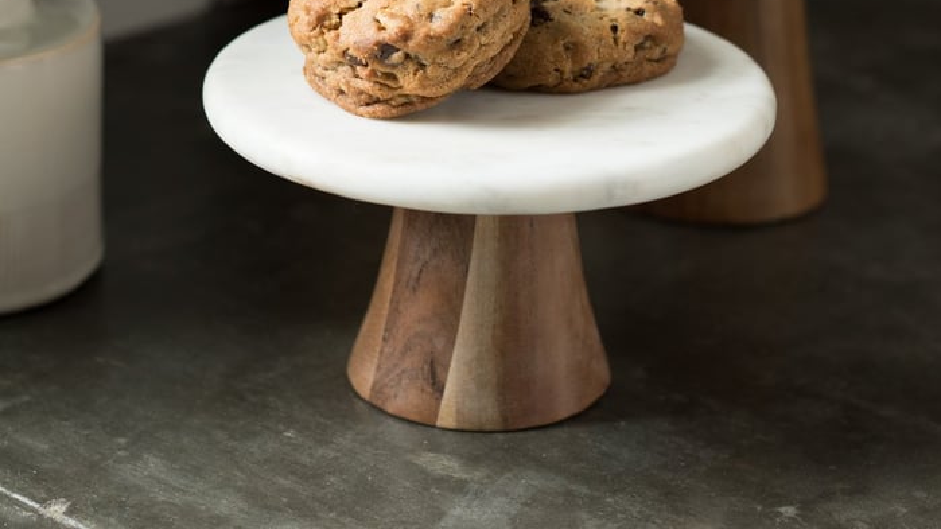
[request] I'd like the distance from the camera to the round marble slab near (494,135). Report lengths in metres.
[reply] 1.049 metres
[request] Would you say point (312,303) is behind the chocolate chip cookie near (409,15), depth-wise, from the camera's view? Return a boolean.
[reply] true
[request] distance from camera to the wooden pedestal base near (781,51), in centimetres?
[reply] 129.6 centimetres
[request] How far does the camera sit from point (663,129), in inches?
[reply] 41.5 inches
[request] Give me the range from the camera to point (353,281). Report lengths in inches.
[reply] 48.4 inches
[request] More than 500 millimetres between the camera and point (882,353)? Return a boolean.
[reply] true
